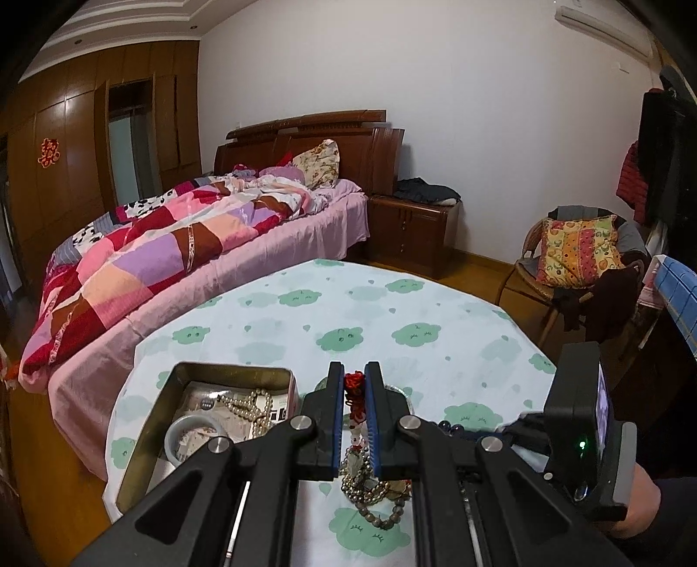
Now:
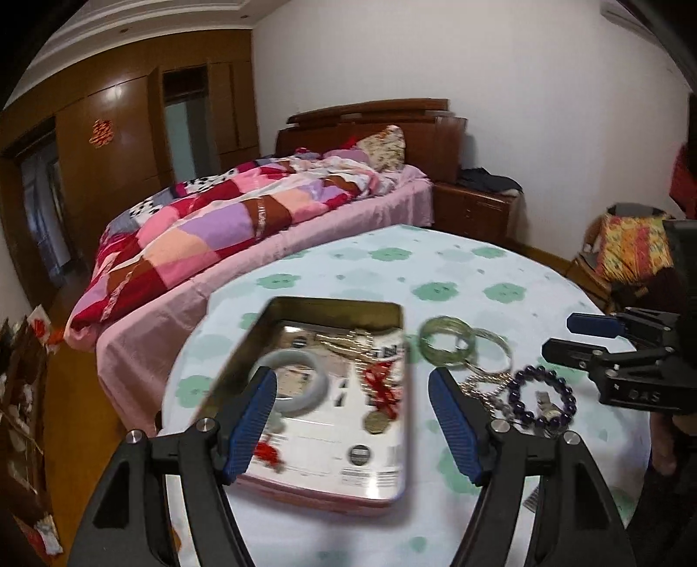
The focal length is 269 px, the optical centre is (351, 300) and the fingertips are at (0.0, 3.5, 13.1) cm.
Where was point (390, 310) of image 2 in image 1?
[282, 373]
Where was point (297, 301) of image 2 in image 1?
[198, 365]
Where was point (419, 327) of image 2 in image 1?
[318, 382]
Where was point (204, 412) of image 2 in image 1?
[128, 477]
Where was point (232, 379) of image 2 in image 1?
[151, 444]
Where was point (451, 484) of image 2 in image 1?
[342, 541]
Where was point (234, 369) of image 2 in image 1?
[152, 434]
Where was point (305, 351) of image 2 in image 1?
[209, 416]
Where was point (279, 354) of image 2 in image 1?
[186, 420]
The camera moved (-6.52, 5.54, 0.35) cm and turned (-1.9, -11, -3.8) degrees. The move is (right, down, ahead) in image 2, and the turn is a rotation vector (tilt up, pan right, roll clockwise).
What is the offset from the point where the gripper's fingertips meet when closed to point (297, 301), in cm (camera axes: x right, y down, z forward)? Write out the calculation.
Same point in image 1: (198, 365)
Lens distortion: too large to triangulate
Depth by eye ≈ 29.5 cm
Right of the camera = (x − centre x) × depth / focal length = (297 − 351) × 29.5 / 269 = -5.9 cm
Down from the camera = (y − centre y) × depth / focal length = (301 − 300) × 29.5 / 269 = 0.1 cm
From the fingertips = (right, down, depth) − fingertips = (-5.9, 0.1, 29.5) − (0.0, 3.5, 13.1) = (-5.9, -3.4, 16.4) cm
Between the fingers? no
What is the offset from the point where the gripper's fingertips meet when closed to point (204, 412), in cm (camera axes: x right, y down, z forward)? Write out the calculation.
Same point in image 1: (128, 477)
Lens distortion: too large to triangulate
Depth by eye ≈ 16.9 cm
Right of the camera ≈ -11.1 cm
Down from the camera ≈ 8.5 cm
From the fingertips = (right, down, depth) − fingertips = (-11.1, 8.5, 16.9) − (0.0, 3.5, 13.1) = (-11.1, 5.0, 3.8) cm
Between the fingers? no
